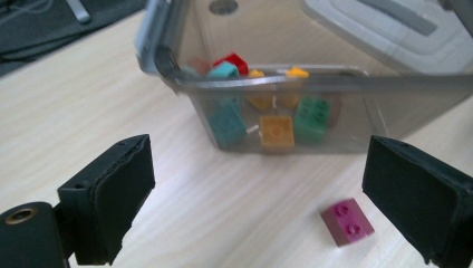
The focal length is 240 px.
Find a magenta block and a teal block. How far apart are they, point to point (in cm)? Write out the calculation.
Magenta block: at (350, 228), depth ≈ 19.0 cm
Teal block: at (310, 118), depth ≈ 18.6 cm
Difference across the image ≈ 9.2 cm
Depth difference = 19.0 − 18.6 = 0.4 cm
Straight-line distance = √(difference across the image² + depth difference²) = √(9.2² + 0.4²) = 9.2 cm
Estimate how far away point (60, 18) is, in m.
1.425
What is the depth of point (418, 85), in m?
0.135
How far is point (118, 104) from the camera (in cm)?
30.3
